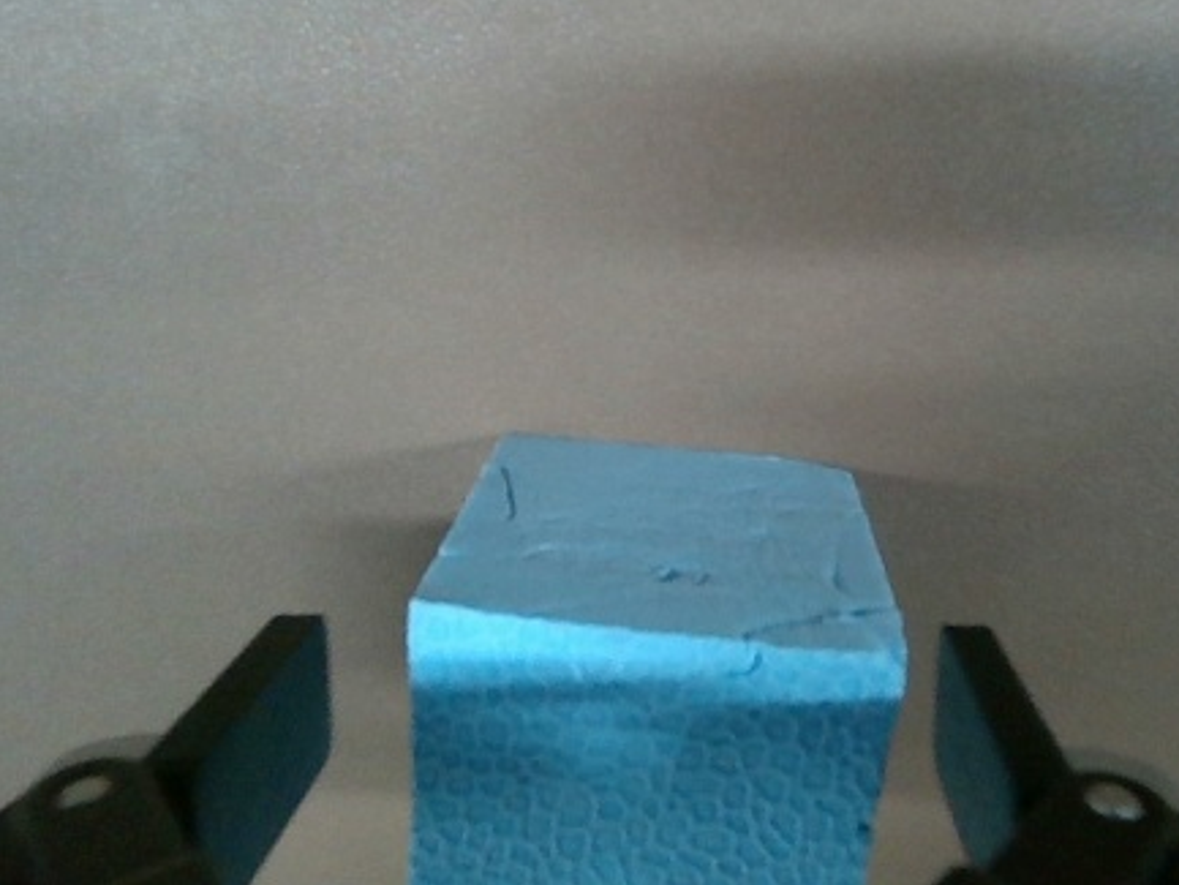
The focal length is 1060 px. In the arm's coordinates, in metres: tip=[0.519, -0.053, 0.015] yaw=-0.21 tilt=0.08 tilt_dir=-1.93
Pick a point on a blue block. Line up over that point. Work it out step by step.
Blue block: at (641, 712)
Where the gripper would land: (633, 688)
Error right in the image ≈ 0.005 m
Error up in the image ≈ 0.025 m (measured in the arm's xy plane; from this camera angle, the point appears below the landing spot)
Image right, in the arm's axes = (cos(yaw), sin(yaw)) = (cos(-0.21), sin(-0.21)) = (0.978, -0.208)
Image up, in the arm's axes = (-sin(yaw), cos(yaw)) = (0.208, 0.978)
Move = error right × image right + error up × image up = 0.005 × (0.978, -0.208) + 0.025 × (0.208, 0.978) = (0.010, 0.023) m
New position = tip + move = (0.519, -0.053) + (0.010, 0.023) = (0.529, -0.030) m
Distance to move = √(0.010² + 0.023²) = 0.025 m
Lined up to begin with (within 0.02 m)? 0.025 ≥ 0.02, so no
